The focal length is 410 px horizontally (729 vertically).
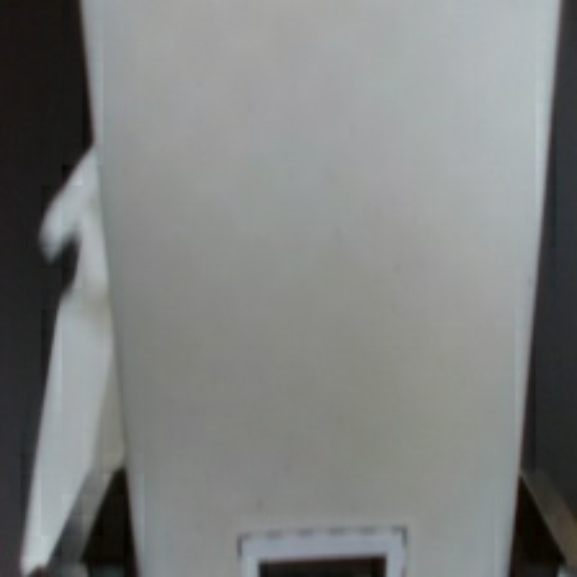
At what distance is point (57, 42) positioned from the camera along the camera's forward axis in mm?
207

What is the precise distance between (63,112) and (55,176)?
0.020 metres

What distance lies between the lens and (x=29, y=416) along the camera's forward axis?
233 mm

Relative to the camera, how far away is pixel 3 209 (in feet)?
0.723

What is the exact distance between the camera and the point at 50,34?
207 mm

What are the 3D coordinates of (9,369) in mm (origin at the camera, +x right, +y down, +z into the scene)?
(-161, 27, 231)

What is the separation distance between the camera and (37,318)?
0.740ft

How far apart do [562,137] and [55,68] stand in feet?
0.841

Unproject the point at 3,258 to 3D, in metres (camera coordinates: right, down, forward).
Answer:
(-0.159, -0.008, 0.224)

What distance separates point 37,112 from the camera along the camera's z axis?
212 mm

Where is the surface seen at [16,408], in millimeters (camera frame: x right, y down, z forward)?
(-158, 40, 233)

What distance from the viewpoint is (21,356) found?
0.229m

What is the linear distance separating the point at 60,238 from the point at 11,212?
0.093 feet

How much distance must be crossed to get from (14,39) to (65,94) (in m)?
0.029

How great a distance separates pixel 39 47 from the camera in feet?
0.681

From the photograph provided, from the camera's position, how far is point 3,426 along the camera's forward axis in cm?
23.6
